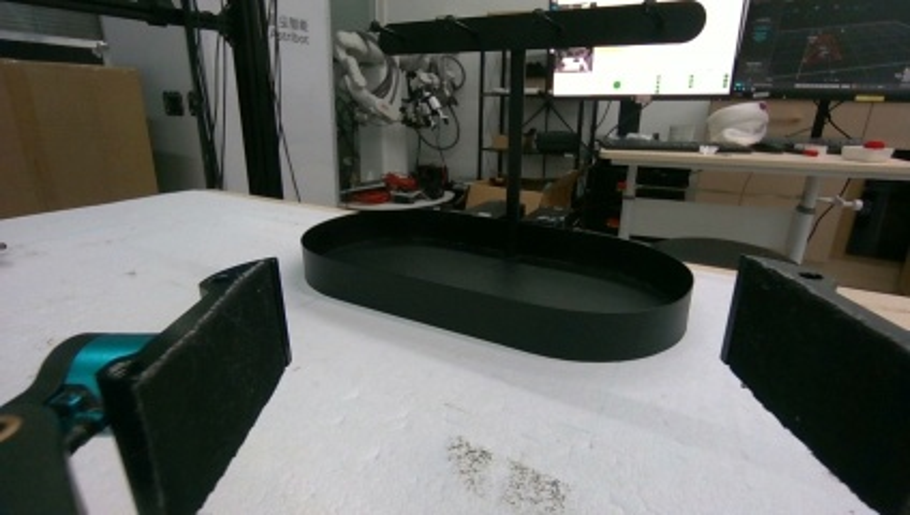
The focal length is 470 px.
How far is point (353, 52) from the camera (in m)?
2.806
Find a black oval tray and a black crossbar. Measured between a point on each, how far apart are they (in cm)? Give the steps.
Black oval tray: pixel (494, 282), depth ≈ 36.2 cm
Black crossbar: pixel (537, 24), depth ≈ 32.5 cm
Difference across the image ≈ 18.4 cm
Depth difference = 36.2 - 32.5 = 3.7 cm
Straight-line distance = √(difference across the image² + depth difference²) = √(18.4² + 3.7²) = 18.8 cm
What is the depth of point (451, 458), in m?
0.185
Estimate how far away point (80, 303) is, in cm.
31.9
